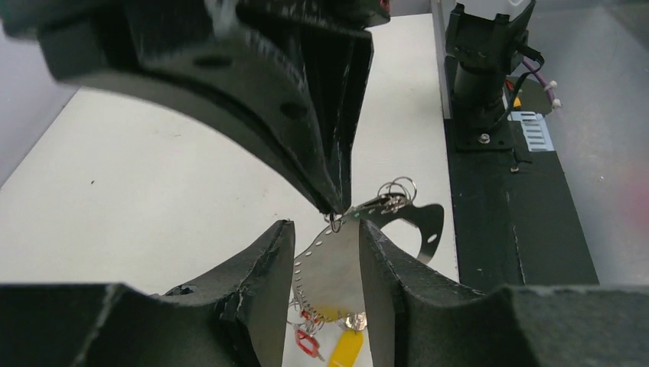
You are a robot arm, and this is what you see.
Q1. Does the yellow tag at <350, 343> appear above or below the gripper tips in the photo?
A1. Below.

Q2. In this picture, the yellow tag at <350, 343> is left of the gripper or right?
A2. Right.

